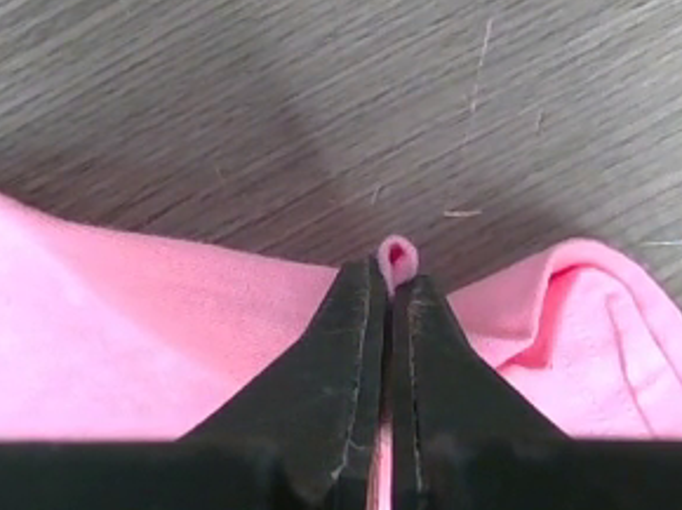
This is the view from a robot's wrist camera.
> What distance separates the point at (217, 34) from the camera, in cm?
20.2 cm.
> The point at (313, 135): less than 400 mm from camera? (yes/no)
Yes.
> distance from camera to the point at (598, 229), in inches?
8.0 in.
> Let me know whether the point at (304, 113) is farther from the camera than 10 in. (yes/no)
No.
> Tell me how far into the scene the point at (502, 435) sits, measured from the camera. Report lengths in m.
0.082 m.
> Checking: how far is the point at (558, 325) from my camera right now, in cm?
20.4 cm.
